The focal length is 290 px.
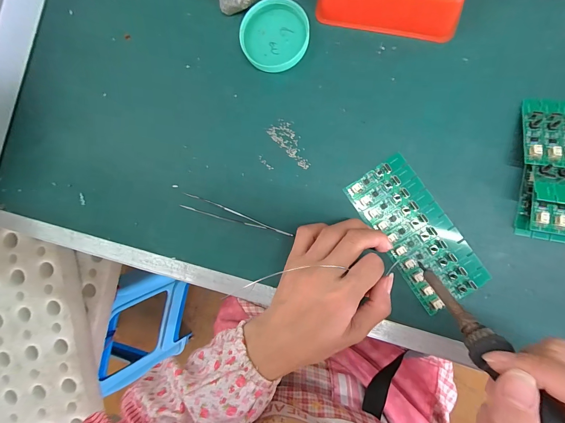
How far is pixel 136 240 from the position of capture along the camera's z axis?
306 millimetres

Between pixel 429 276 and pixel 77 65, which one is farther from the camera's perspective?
pixel 77 65

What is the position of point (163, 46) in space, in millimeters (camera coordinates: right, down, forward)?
(-127, -176, 304)

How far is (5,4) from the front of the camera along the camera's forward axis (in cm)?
28.7

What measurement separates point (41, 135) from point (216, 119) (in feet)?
0.65

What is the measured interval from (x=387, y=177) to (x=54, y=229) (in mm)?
354

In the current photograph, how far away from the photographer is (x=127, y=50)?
0.31 m

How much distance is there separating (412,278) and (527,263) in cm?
9.8

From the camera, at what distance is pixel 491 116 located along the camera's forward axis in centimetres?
25.9

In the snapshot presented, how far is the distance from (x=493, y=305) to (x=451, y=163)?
0.13 meters

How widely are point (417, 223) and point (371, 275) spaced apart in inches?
3.06

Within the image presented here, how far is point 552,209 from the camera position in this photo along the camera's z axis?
238 millimetres

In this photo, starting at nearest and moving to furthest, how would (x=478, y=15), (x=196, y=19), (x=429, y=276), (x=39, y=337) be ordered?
(x=429, y=276) → (x=478, y=15) → (x=196, y=19) → (x=39, y=337)

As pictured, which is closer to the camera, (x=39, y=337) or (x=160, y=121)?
(x=160, y=121)

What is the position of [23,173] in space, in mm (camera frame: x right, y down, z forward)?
(-293, -43, 322)

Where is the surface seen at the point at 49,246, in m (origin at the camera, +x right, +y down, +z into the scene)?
(-0.420, 0.063, 0.513)

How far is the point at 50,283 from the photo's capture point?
50.2cm

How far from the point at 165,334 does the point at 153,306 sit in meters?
0.32

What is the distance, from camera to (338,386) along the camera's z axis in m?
0.35

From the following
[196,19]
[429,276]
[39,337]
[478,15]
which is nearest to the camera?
[429,276]

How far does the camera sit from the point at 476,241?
25.7 cm

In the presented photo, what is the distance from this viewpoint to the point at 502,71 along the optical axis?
0.839 feet
